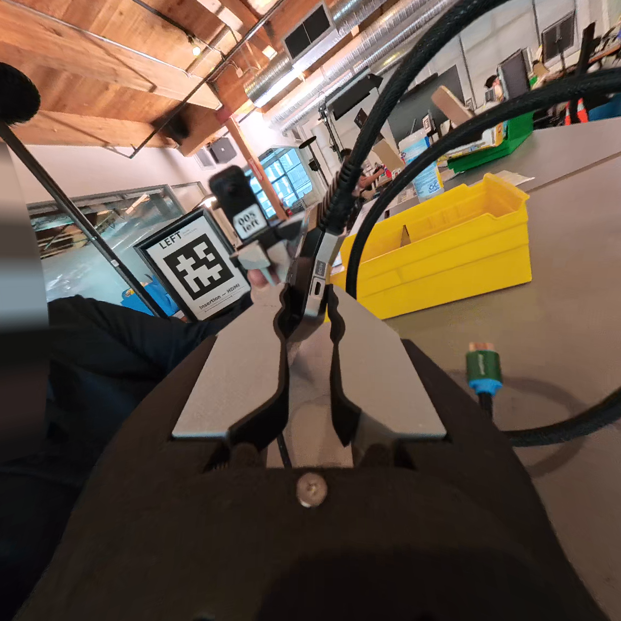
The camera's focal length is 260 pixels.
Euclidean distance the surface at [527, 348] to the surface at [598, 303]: 8.1 centimetres.
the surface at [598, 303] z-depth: 24.3 centimetres.
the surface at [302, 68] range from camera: 386.5 centimetres.
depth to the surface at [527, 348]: 24.0 centimetres.
